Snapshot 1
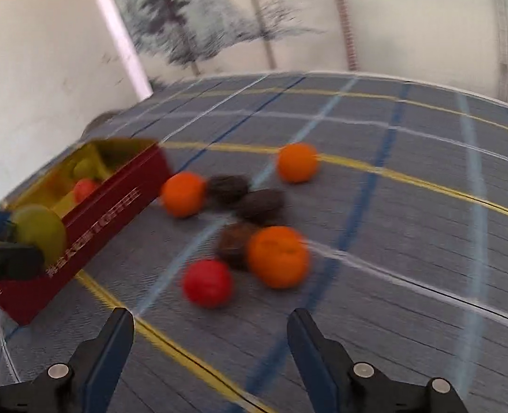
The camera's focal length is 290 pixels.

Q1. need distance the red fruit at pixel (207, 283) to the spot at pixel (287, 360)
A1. 6.4 centimetres

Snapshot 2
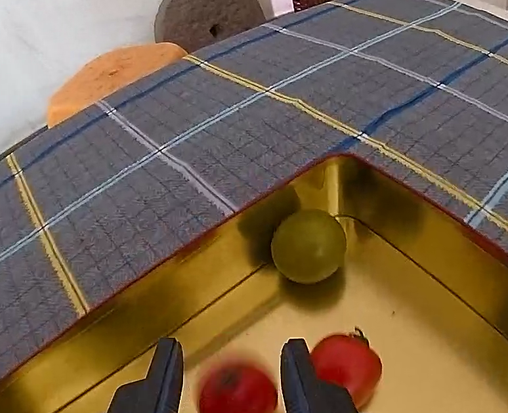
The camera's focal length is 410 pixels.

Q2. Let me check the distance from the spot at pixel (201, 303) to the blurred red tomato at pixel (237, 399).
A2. 8.1 centimetres

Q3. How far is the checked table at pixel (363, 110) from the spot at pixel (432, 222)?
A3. 15.8 centimetres

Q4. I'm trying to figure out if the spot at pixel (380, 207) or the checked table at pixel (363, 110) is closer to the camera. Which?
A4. the spot at pixel (380, 207)

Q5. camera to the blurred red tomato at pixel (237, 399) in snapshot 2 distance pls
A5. 12.3 centimetres

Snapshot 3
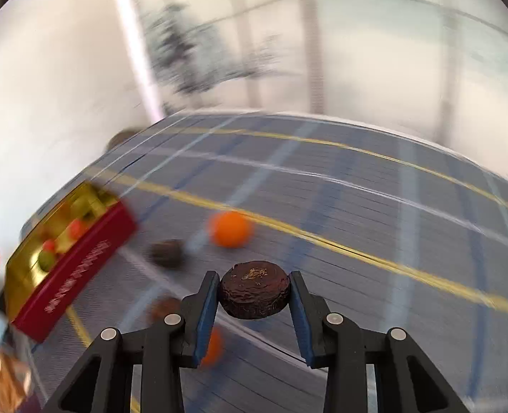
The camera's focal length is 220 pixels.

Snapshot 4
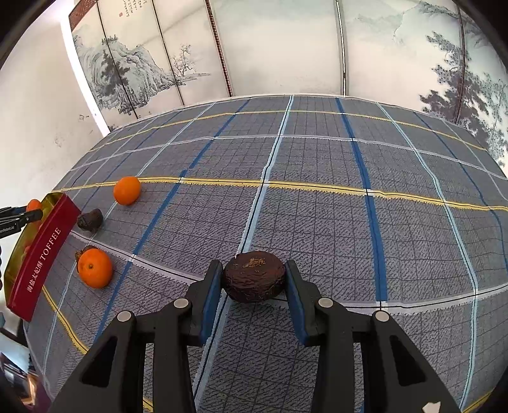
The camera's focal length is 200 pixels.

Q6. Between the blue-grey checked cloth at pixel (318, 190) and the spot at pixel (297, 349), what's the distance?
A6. 13.5 centimetres

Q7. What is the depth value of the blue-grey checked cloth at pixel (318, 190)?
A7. 17.6 centimetres

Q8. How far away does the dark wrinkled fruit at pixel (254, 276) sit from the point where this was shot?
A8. 10.2 centimetres

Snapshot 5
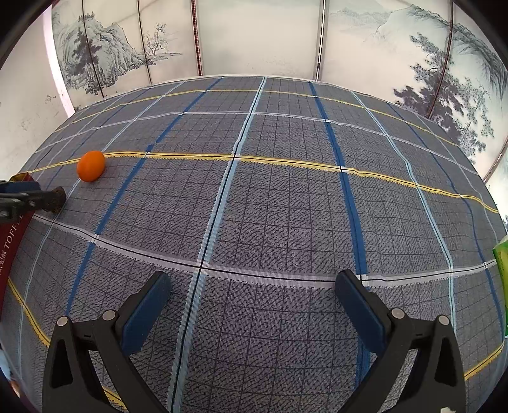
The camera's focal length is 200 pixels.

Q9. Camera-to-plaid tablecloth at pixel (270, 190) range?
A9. 15.5 centimetres

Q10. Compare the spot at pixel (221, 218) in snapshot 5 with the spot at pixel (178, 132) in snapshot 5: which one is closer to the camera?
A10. the spot at pixel (221, 218) in snapshot 5

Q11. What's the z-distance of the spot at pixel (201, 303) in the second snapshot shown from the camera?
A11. 20.0 centimetres

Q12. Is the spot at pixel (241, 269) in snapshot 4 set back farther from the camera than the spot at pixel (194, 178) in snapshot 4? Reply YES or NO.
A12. NO

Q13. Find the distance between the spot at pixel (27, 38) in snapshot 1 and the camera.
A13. 109.4 centimetres

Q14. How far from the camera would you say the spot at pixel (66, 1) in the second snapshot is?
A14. 122.5 centimetres

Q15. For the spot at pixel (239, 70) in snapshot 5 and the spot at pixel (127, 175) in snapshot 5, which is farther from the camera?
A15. the spot at pixel (239, 70) in snapshot 5

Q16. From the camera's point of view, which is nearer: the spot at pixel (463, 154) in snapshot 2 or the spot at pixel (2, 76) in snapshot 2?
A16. the spot at pixel (463, 154) in snapshot 2

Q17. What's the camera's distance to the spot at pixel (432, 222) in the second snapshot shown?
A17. 17.1 centimetres

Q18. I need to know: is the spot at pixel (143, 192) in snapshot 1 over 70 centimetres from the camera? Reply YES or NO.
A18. NO

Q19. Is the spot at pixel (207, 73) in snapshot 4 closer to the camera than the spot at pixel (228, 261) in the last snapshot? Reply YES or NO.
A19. NO

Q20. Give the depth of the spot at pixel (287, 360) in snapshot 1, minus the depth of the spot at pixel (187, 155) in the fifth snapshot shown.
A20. -4.9 centimetres

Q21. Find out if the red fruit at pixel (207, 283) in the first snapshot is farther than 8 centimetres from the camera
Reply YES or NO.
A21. YES

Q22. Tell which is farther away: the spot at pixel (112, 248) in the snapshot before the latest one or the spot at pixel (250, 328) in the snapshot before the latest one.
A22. the spot at pixel (112, 248) in the snapshot before the latest one

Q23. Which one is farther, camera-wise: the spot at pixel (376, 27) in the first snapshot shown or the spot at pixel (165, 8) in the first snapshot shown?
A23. the spot at pixel (165, 8) in the first snapshot shown

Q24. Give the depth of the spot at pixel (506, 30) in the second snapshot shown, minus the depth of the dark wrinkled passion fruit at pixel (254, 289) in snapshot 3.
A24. 29.6 centimetres

